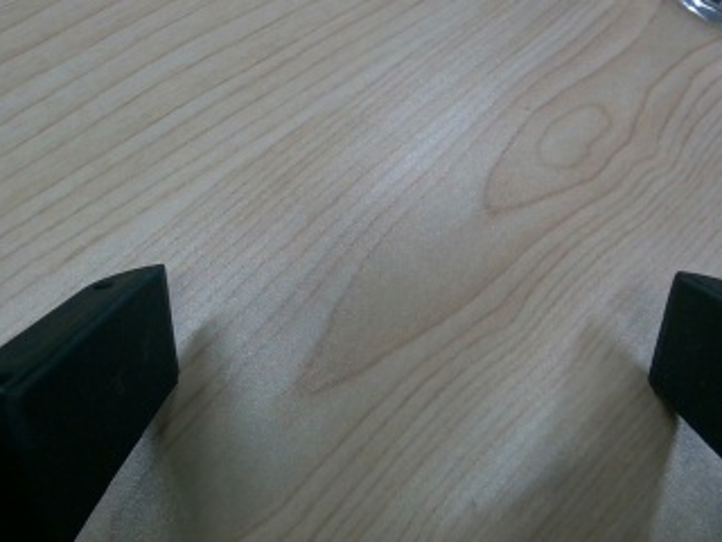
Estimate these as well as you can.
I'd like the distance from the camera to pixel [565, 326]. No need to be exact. About 10 cm.
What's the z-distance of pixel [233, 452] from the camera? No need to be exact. About 9 cm.
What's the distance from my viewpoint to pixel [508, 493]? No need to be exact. About 9 cm.
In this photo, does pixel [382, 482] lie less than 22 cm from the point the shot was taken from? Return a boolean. True
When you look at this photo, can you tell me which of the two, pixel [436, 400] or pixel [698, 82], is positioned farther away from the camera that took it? Pixel [698, 82].
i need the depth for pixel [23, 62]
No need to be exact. About 13 cm.
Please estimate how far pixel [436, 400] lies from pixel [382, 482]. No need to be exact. About 2 cm.
